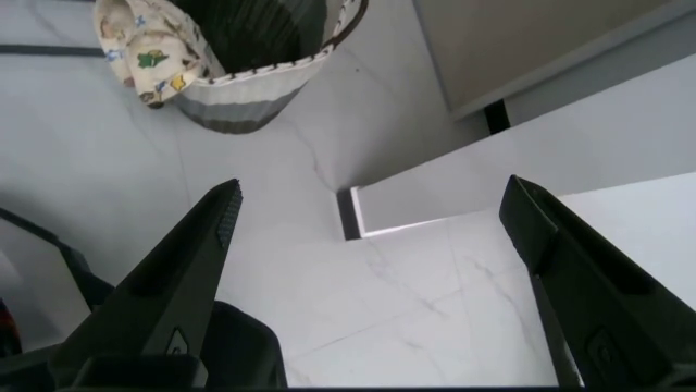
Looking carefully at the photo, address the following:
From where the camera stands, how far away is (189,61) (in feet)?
1.67

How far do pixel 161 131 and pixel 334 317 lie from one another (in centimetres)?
68.0

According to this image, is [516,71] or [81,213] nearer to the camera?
[81,213]

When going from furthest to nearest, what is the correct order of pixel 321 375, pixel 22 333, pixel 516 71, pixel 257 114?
pixel 516 71
pixel 321 375
pixel 257 114
pixel 22 333

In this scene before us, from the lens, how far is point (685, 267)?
1047 mm

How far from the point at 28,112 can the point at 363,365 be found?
3.421ft

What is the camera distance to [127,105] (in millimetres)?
849

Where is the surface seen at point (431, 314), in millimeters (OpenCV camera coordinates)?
(288, 398, 1176)

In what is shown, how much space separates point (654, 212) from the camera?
1.06 meters

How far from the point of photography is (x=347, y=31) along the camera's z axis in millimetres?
591

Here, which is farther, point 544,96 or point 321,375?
point 544,96

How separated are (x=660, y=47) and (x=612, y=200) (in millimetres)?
458

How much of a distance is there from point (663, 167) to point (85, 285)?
0.84 metres

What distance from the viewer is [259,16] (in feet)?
3.15

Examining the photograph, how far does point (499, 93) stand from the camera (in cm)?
121.7

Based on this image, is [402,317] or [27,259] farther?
[402,317]

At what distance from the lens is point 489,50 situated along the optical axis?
1199 millimetres

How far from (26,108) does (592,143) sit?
1062 millimetres

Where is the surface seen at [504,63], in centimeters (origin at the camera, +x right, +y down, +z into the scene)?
(53.3, -44.0, 117.6)

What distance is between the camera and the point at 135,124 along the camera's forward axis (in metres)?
0.85

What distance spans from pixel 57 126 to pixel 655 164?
107.2 centimetres

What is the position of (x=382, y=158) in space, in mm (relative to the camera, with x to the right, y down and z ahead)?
(124, -123, 1185)

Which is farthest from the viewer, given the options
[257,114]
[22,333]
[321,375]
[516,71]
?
[516,71]
